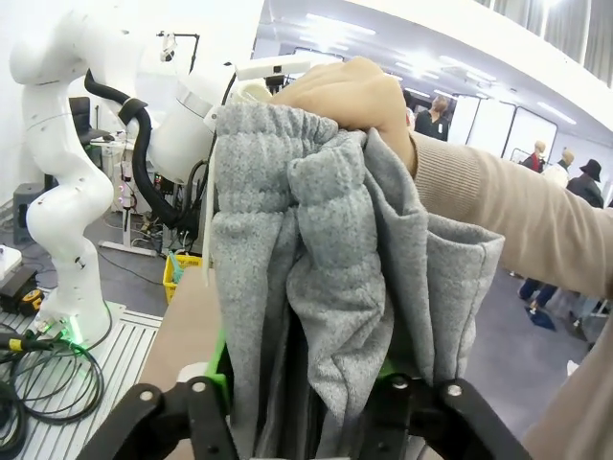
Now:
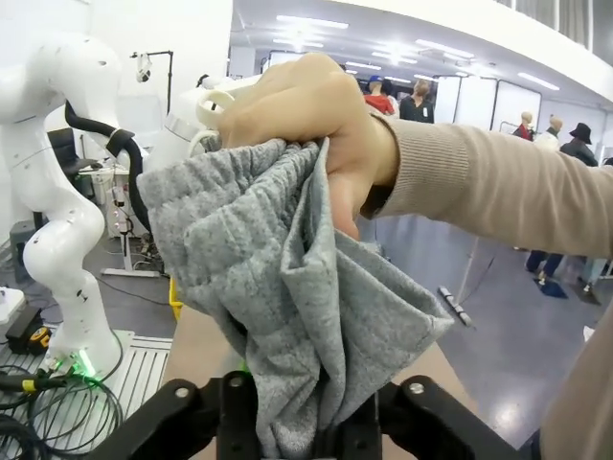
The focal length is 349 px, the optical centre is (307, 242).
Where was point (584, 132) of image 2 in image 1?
[594, 169]
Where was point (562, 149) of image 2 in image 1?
[570, 185]
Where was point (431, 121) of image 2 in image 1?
[444, 138]
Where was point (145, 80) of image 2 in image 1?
[168, 59]
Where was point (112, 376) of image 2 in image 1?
[98, 346]
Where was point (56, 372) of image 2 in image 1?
[44, 335]
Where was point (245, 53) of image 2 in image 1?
[270, 46]
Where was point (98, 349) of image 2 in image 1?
[88, 318]
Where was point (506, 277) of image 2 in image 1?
[498, 302]
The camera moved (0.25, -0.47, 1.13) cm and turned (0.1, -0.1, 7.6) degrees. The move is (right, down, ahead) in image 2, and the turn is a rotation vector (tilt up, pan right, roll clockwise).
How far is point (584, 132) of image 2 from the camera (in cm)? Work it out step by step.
Match in image 1: (594, 169)
Lens distortion: too large to triangulate
Depth by eye ≈ 251.3 cm
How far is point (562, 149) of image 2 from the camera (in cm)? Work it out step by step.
Match in image 1: (570, 185)
Lens distortion: too large to triangulate
Depth by eye ≈ 279.6 cm
